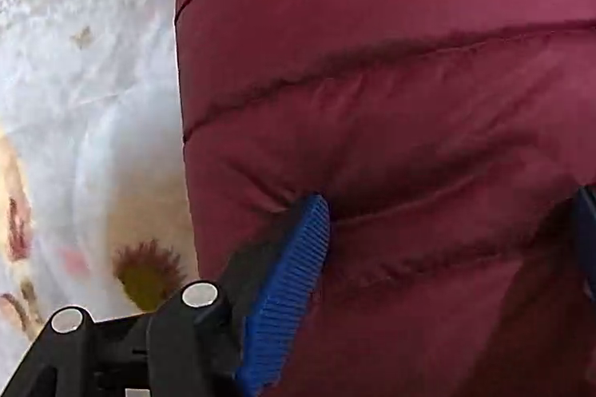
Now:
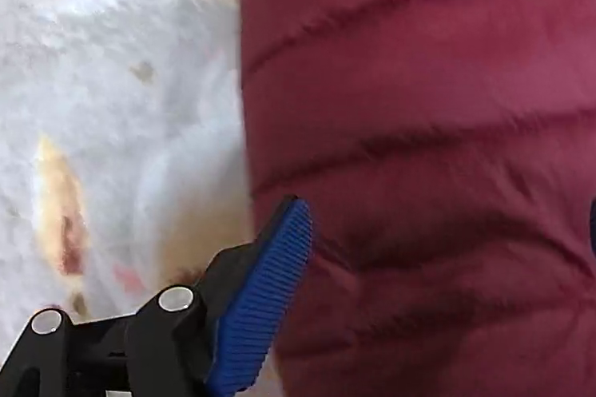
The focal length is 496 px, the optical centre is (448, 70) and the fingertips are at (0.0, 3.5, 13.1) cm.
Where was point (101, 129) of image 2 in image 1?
[42, 102]
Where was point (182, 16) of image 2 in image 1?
out of view
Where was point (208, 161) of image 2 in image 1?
[148, 124]
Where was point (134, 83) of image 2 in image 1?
[75, 51]
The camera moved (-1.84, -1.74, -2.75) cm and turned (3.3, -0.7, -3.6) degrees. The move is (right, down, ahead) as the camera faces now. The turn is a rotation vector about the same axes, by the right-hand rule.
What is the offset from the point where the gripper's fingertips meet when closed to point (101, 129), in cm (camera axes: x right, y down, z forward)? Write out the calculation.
Match in image 1: (42, 102)
Lens distortion: too large to triangulate
Depth by eye: about 22.1 cm
Right of the camera: about -18.9 cm
Down from the camera: about 3.2 cm
Offset = (right, down, depth) - fingertips = (-18.9, 3.2, 22.1) - (0.0, 3.5, 13.1) = (-18.9, -0.3, 9.0) cm
If I closed now, would that point be between the fingertips? no
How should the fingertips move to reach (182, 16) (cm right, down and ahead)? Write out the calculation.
Match in image 1: out of view, so can't triangulate
Depth by eye: about 25.8 cm
Right of the camera: about -15.5 cm
Down from the camera: about -3.1 cm
Offset = (right, down, depth) - fingertips = (-15.5, -3.1, 25.8) - (0.0, 3.5, 13.1) = (-15.5, -6.6, 12.7) cm
If I closed now, would that point be between the fingertips? no
